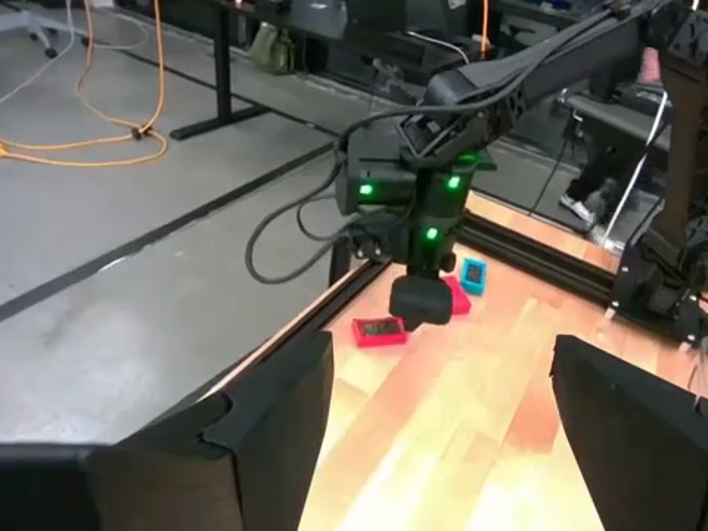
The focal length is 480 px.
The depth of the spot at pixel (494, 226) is 0.79 meters.
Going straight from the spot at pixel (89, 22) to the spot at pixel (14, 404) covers 3.57 meters.
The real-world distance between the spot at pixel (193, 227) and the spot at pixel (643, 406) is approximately 2.21 meters.
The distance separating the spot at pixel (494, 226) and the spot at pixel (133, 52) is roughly 3.91 meters.
